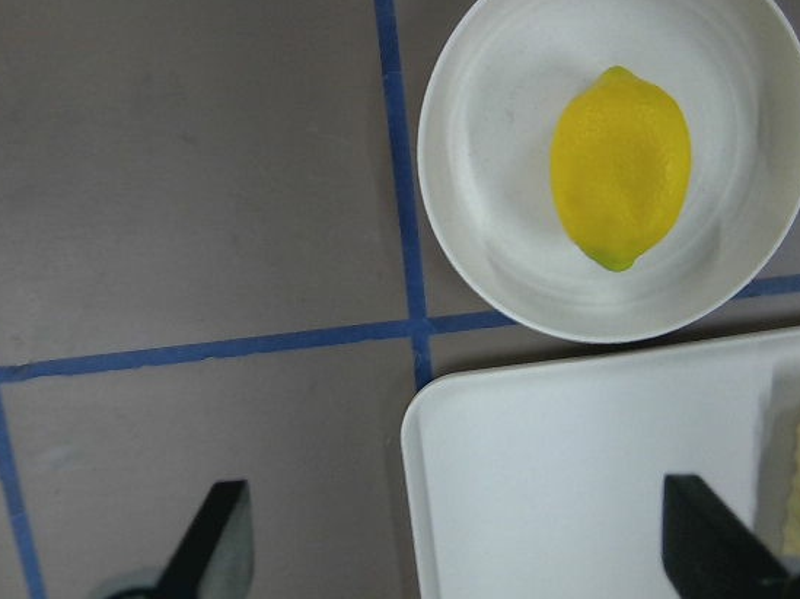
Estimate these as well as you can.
Sideways bump of the lemon @ 621,147 with the gripper: leading edge is left or right, camera view? Answer in JSON.
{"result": "right"}
Stitching this image onto the right end of a panorama, would the bowl @ 653,5 sit nearer the stitch line than the far edge? Answer in JSON.
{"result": "no"}
To centre the bowl @ 653,5, which direction would be counterproductive to pan, left or right? Answer in JSON.
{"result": "left"}
